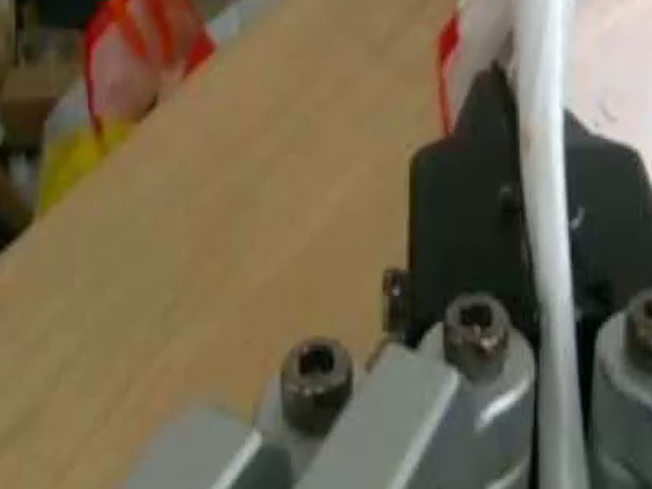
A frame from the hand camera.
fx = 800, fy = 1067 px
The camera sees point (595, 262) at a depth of 11.0 cm.
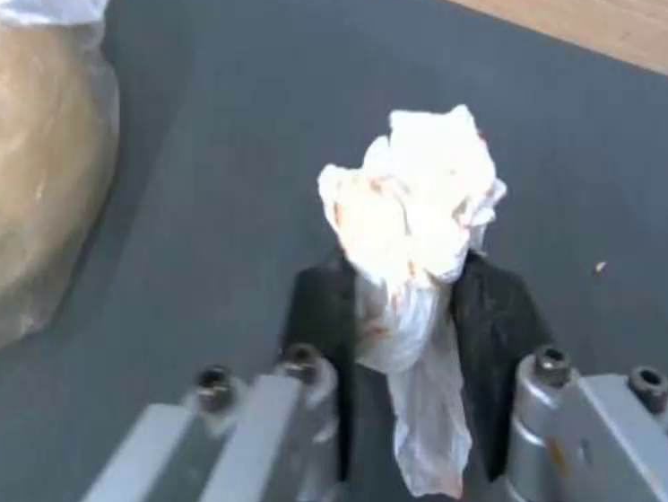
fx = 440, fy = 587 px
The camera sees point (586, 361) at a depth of 12.9 cm.
